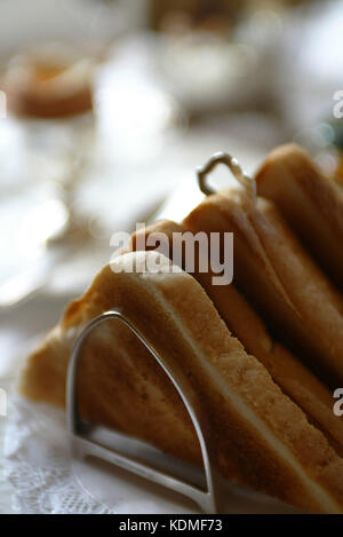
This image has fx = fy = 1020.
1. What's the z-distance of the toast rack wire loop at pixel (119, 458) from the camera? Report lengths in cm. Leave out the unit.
33.6
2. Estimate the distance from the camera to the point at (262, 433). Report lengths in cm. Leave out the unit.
31.8
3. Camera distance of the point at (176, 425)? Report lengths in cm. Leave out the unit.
34.1
